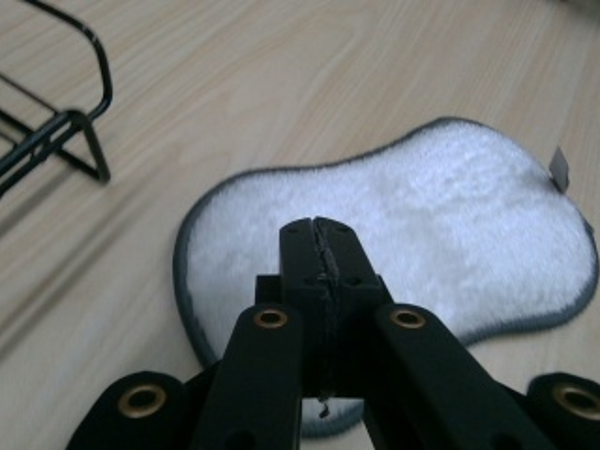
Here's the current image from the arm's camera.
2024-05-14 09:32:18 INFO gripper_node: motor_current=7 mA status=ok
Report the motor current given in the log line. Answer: The motor current is 7 mA.
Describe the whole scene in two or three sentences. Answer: The view looks past a closed black gripper onto a pale surface with a wood-grain pattern. A fluffy white pad with a dark grey border and a small grey tag lies beneath the gripper. Part of a black wire rack stands at the upper left.
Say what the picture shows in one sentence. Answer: A black gripper is held above a fuzzy white pad with dark grey edging on a light wood-grain surface, with part of a black wire rack at the left.
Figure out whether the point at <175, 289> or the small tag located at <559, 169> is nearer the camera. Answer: The point at <175, 289> sits closer.
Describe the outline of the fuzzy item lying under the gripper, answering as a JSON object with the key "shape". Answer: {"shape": "rounded, with a narrower waist in the middle"}
